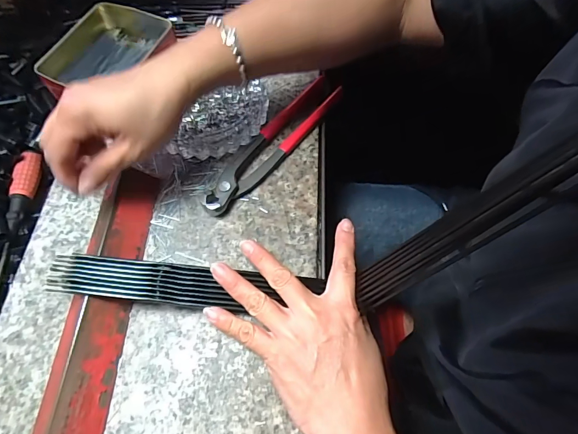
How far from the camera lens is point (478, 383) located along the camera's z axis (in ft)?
0.787

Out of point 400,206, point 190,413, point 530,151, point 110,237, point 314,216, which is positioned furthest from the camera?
point 400,206

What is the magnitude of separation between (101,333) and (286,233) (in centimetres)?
16.8

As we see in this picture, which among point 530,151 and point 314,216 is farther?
point 314,216

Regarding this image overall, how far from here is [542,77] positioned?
0.256 m

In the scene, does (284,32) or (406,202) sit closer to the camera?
(284,32)

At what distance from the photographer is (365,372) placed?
254 mm

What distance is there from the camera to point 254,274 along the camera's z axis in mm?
306

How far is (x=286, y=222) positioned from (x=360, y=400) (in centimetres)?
15.8

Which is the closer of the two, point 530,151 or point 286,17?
point 530,151

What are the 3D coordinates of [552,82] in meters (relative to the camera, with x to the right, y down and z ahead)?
(0.171, -0.088, 0.243)

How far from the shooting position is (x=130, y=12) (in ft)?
1.363

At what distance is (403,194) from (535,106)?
247 mm

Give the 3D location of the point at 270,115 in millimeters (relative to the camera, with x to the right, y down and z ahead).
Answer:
(-20, -109, 397)

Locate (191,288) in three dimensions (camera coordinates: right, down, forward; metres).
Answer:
(-0.078, 0.057, 0.295)

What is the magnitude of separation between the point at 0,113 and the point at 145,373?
32.0 centimetres

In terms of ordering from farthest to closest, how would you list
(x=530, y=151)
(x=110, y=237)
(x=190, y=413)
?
(x=110, y=237), (x=190, y=413), (x=530, y=151)

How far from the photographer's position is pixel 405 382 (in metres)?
0.448

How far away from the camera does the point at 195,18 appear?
476 millimetres

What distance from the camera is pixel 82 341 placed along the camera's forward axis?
269mm

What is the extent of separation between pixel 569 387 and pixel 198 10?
0.535 metres

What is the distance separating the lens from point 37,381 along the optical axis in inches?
10.88

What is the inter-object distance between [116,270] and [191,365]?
0.311ft
